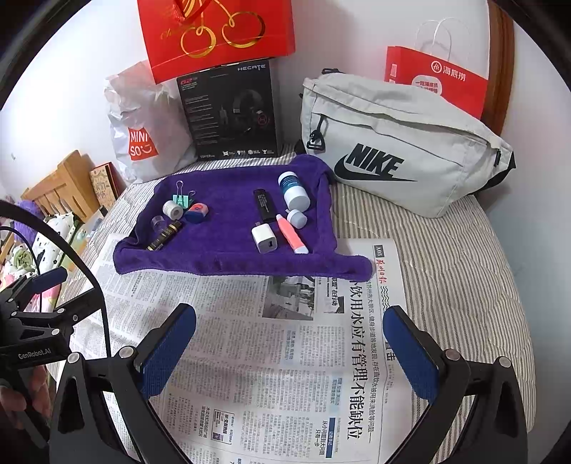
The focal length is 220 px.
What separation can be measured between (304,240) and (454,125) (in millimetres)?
295

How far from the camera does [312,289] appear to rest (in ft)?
0.882

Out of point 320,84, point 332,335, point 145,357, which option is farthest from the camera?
point 320,84

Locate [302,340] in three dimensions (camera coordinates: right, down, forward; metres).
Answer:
(0.014, 0.108, 0.226)

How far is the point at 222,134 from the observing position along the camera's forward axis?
444 mm

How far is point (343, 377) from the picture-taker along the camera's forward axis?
189mm

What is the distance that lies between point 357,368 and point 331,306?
8.2cm

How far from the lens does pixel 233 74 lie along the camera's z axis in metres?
0.330

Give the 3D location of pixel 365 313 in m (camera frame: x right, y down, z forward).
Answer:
(0.088, 0.083, 0.239)

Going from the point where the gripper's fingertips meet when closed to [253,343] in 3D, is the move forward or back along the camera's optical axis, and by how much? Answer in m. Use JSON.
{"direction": "forward", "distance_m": 0.098}

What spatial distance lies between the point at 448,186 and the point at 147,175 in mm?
645

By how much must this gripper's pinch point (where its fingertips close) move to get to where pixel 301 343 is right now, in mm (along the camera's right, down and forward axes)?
(11, 74, 94)

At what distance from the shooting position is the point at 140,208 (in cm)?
41.2

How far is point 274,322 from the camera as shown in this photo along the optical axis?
0.801 feet

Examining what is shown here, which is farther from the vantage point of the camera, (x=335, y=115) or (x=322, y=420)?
(x=335, y=115)

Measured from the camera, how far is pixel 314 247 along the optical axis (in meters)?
0.301

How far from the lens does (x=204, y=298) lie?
26.8 cm

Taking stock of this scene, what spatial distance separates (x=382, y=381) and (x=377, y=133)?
343mm

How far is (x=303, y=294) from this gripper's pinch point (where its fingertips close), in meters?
0.139

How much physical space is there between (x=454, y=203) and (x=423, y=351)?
1.411 ft

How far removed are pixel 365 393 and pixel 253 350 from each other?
132mm

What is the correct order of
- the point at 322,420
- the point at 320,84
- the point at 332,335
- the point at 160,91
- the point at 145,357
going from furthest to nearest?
the point at 160,91
the point at 320,84
the point at 332,335
the point at 322,420
the point at 145,357

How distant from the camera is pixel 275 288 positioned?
0.898ft

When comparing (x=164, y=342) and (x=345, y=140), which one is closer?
(x=164, y=342)

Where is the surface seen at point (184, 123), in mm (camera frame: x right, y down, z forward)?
(-253, -286, 427)

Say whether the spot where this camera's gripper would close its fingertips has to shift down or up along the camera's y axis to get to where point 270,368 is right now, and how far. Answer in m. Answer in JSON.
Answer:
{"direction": "down", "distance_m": 0.095}

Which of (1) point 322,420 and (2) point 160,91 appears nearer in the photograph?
(1) point 322,420
